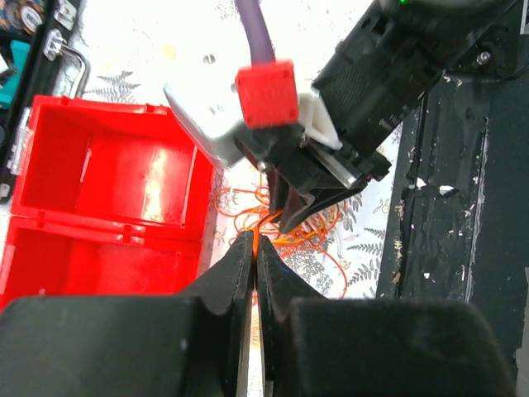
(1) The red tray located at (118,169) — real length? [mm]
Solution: 181 mm
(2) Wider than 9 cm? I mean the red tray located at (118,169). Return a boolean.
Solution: true
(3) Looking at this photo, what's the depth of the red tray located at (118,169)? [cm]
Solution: 38.1 cm
